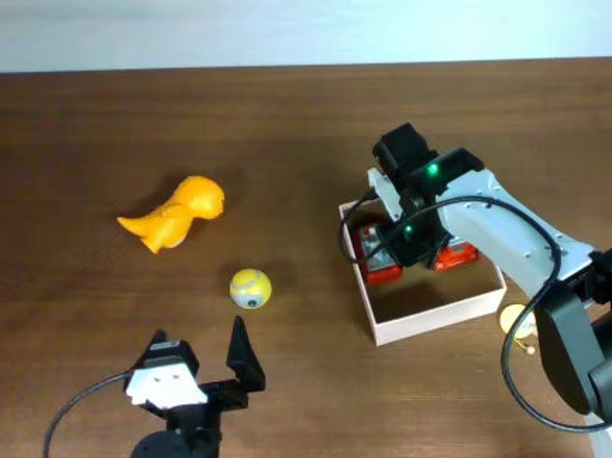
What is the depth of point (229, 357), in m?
0.71
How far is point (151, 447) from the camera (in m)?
0.60
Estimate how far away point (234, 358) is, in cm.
70.3
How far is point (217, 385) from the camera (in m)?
0.70
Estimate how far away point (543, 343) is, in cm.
55.4
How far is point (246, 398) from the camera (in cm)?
73.6
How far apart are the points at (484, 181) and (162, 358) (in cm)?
43.5
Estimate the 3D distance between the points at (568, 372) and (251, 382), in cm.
36.9
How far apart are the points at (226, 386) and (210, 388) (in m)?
0.02
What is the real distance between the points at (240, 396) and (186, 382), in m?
0.06
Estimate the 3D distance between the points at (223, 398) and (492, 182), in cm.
37.4
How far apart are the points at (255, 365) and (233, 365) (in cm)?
5.0
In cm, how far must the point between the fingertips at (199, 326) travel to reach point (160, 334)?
4.7
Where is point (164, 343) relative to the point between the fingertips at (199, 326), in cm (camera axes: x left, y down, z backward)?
4.3, 2.1, -0.3
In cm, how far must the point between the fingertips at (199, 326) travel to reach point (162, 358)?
5.8
